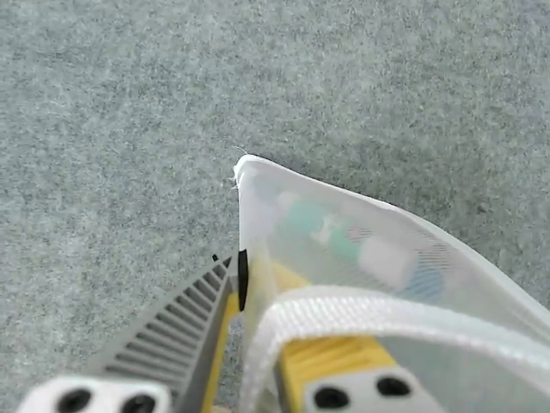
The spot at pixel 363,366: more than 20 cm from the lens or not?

no

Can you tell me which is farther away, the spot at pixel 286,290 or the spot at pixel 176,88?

the spot at pixel 176,88

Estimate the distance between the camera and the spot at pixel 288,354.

8.7 cm

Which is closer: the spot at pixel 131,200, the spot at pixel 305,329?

the spot at pixel 305,329

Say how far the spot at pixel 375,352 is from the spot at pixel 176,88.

22.9 cm

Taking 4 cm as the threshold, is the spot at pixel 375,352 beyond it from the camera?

yes

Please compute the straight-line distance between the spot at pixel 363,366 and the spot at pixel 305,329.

1.5 cm

